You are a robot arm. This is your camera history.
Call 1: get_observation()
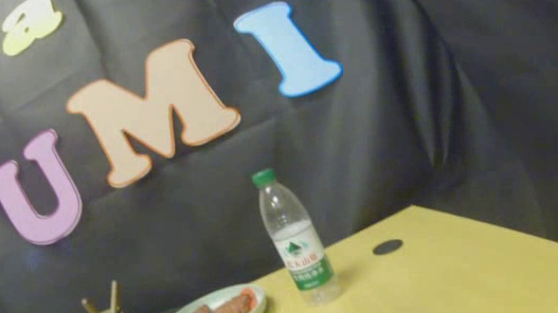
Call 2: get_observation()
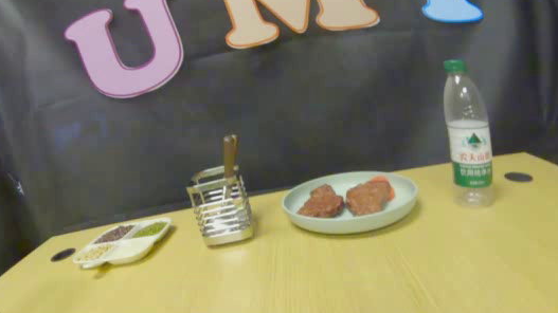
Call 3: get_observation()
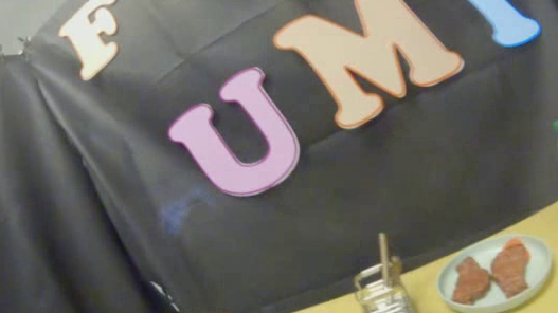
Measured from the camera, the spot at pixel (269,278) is 93.0cm away.
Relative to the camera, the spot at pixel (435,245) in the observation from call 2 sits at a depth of 38.3cm.
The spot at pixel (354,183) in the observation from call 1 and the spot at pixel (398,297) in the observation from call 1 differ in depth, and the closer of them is the spot at pixel (398,297) in the observation from call 1.
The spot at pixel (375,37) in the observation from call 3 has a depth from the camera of 82.1cm.
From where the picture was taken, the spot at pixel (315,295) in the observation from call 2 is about 32.4cm away.
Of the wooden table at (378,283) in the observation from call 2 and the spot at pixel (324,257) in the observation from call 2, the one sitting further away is the spot at pixel (324,257) in the observation from call 2.
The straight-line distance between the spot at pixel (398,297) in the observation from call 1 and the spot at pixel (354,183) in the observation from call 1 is 45.4cm.
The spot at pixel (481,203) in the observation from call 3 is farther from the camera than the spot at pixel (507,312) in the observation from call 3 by 37.5cm.
